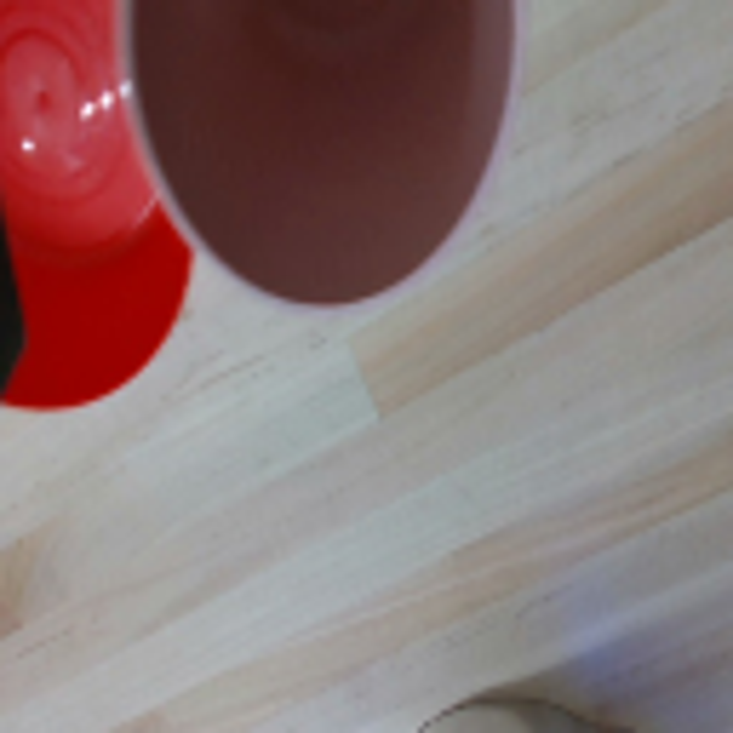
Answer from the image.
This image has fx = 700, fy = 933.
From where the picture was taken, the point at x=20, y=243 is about 0.26 metres away.
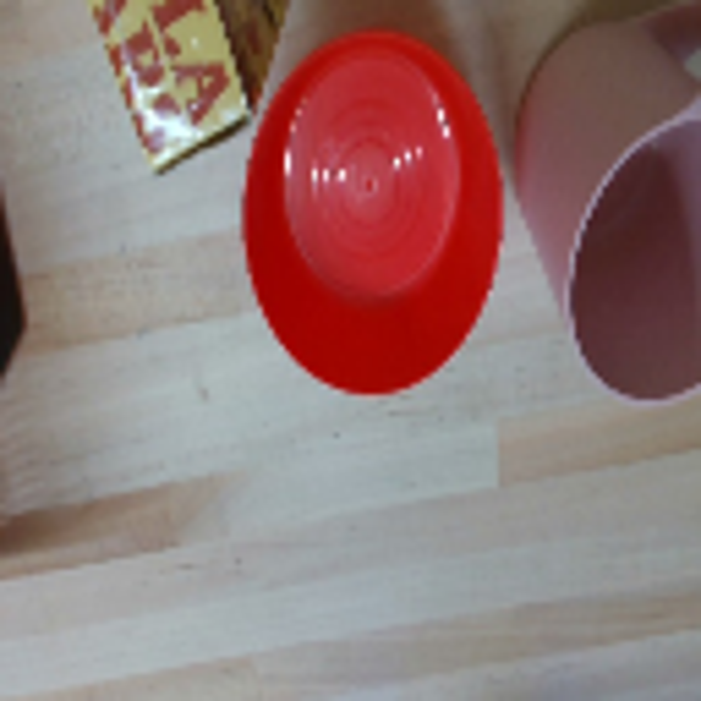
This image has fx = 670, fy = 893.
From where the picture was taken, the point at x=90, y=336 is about 0.36 metres away.
